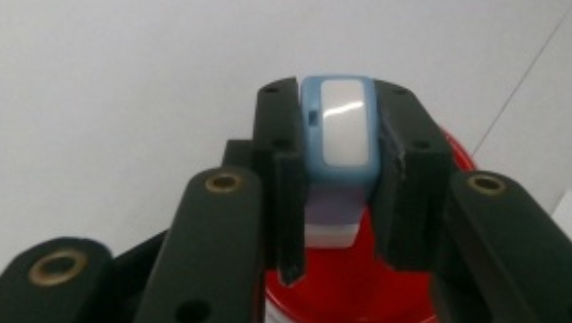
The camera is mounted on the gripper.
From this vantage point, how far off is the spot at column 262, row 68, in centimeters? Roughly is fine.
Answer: 18 cm
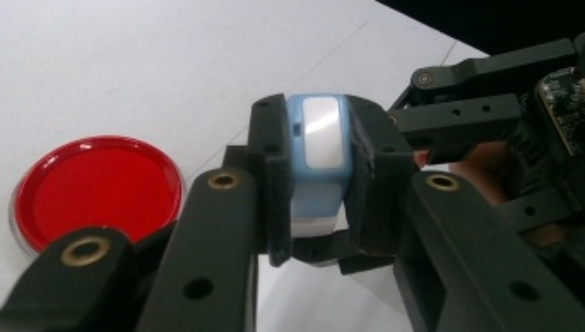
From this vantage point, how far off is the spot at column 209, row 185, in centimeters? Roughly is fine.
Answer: 8 cm
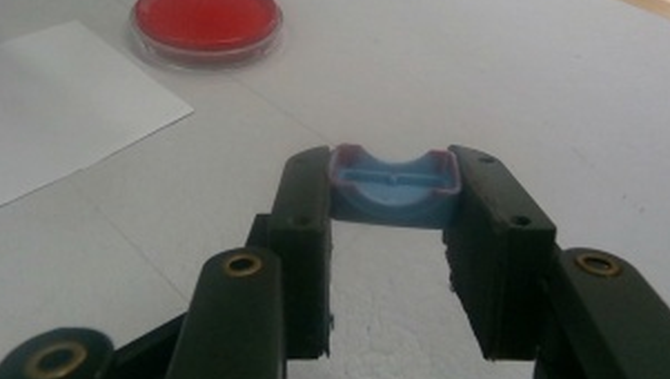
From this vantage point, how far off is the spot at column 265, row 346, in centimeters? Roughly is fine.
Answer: 5 cm
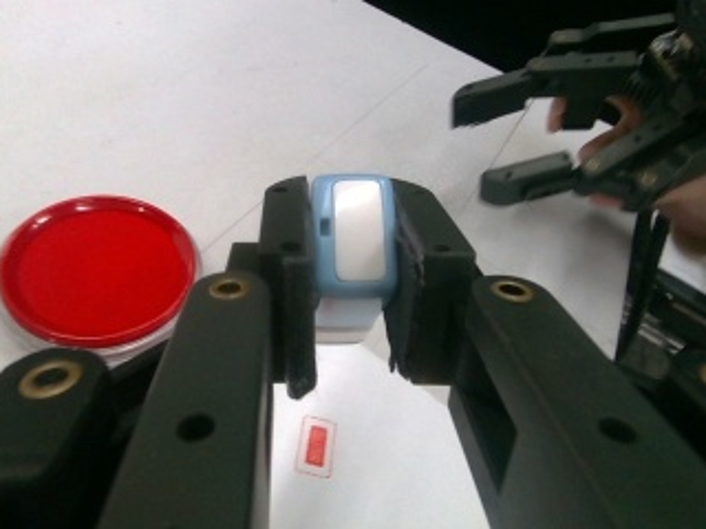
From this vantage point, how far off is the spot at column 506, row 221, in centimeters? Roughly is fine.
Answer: 31 cm
